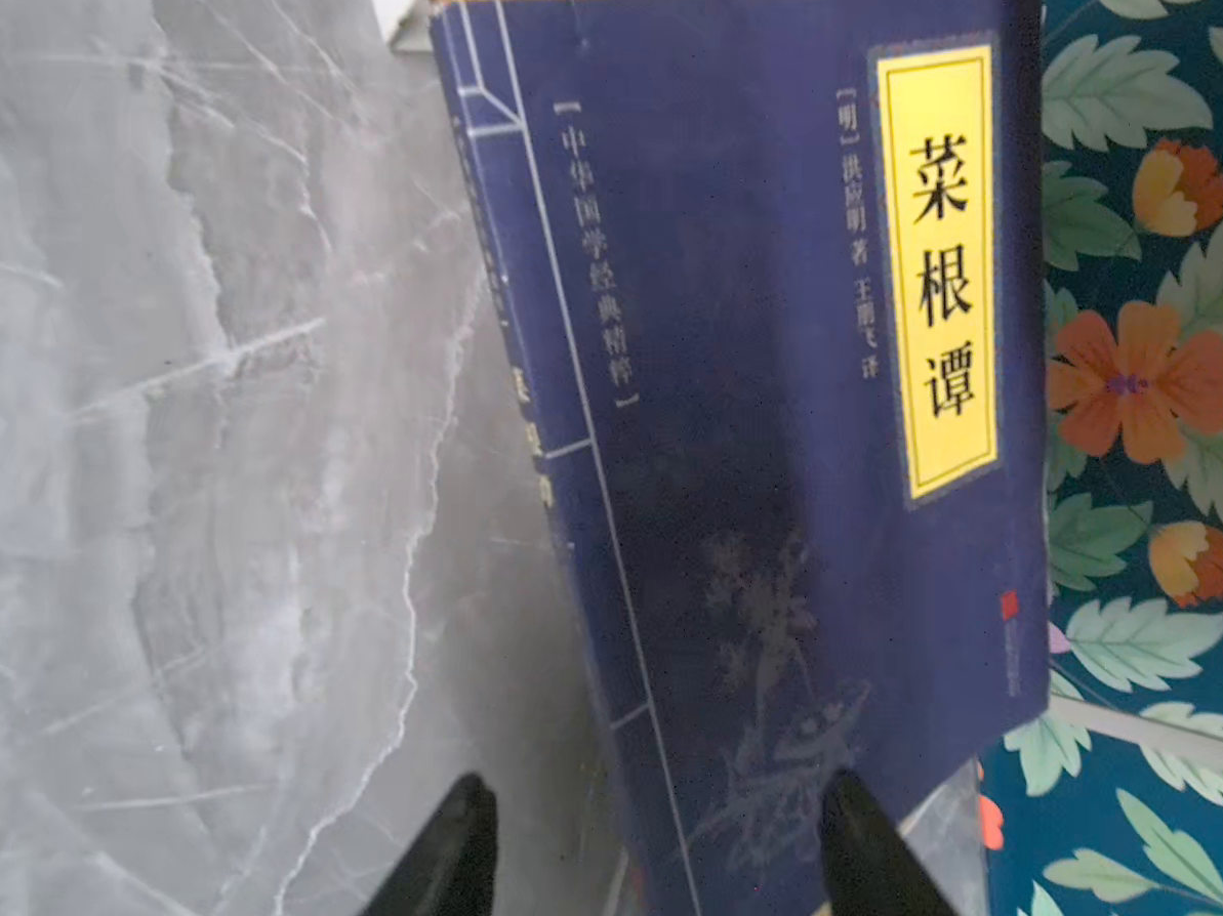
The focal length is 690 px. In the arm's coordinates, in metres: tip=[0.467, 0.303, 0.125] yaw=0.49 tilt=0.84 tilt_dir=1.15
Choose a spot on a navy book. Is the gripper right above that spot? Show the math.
Navy book: pixel (741, 350)
Going straight down, the gripper lands at: (364, 628)
Error right in the picture ~ 0.043 m
Error up in the picture ~ 0.062 m
Picture right, in the arm's axes = (cos(yaw), sin(yaw)) = (cos(0.49), sin(0.49)) = (0.882, 0.471)
Picture up, in the arm's axes = (-sin(yaw), cos(yaw)) = (-0.471, 0.882)
Move = error right * picture right + error up * picture up = 0.043 * (0.882, 0.471) + 0.062 * (-0.471, 0.882) = (0.009, 0.075) m
Target = tip + move = (0.467, 0.303) + (0.009, 0.075) = (0.476, 0.378) m
Length of the move = sqrt(0.009**2 + 0.075**2) = 0.076 m
Lined up (within 0.02 m)? 0.076 >= 0.02, so no
